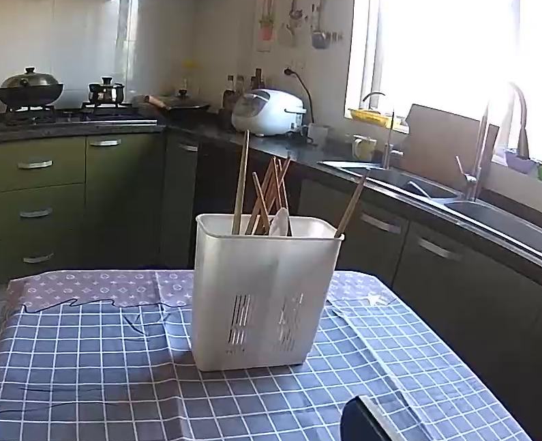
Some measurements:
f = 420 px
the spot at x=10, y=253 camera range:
1585 mm
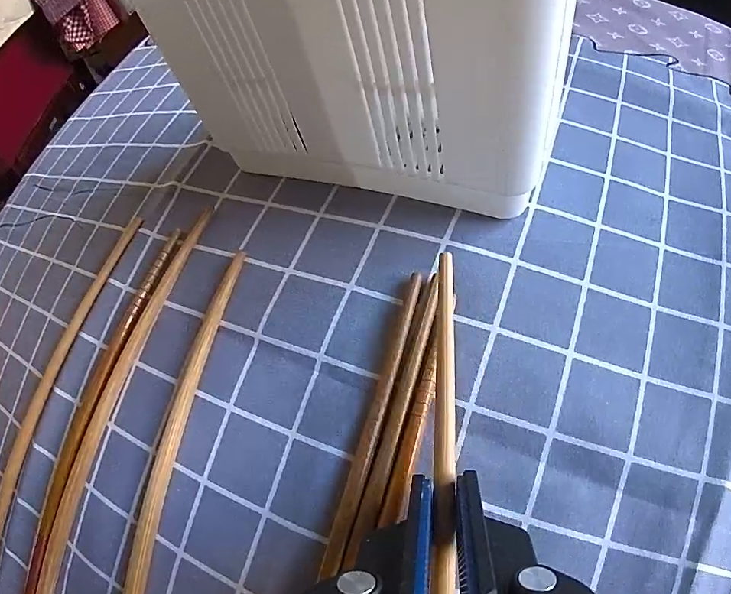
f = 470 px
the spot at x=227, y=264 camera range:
186 mm
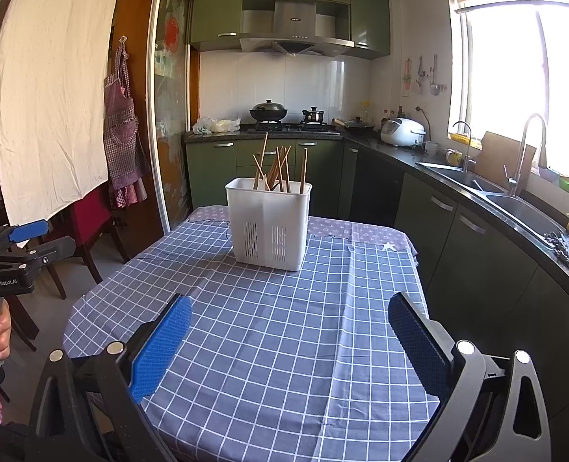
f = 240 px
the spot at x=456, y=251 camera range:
734 mm
